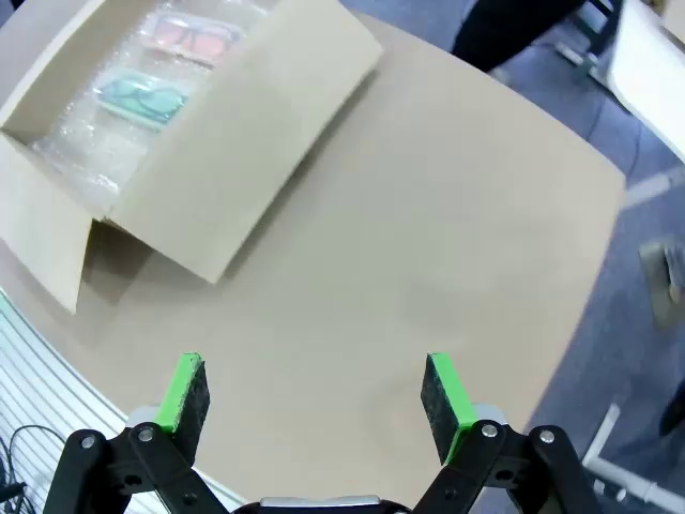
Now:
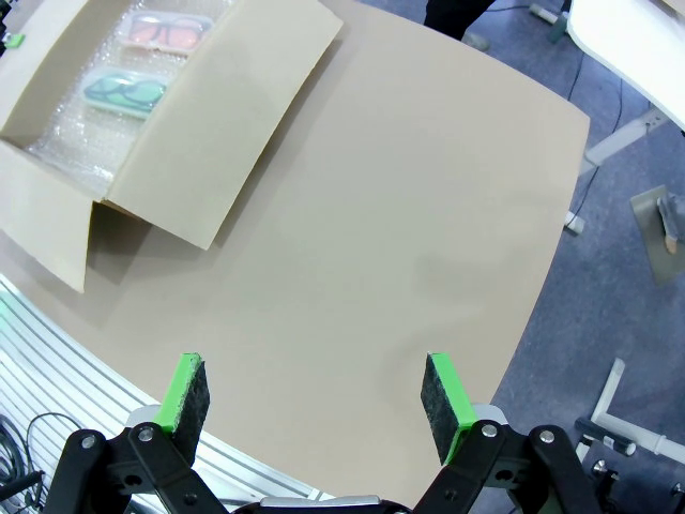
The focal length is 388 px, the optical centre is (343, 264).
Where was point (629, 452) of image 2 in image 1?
[619, 498]
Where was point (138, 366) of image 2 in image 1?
[131, 396]
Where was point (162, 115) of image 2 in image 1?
[179, 129]
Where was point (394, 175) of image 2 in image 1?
[424, 219]
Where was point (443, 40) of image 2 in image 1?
[483, 77]
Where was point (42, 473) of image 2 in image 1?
[24, 485]
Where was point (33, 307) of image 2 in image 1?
[24, 312]
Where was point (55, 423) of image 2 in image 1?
[40, 436]
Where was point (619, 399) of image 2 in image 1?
[611, 445]
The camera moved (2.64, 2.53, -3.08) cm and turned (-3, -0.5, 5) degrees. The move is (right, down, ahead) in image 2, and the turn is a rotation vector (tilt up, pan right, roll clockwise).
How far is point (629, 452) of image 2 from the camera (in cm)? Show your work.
Match in image 1: (619, 498)
Lens distortion: too large to triangulate
Estimated depth ≈ 88.2 cm
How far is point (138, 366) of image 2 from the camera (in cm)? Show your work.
Match in image 1: (131, 396)
Lens distortion: too large to triangulate
Estimated depth ≈ 42.4 cm
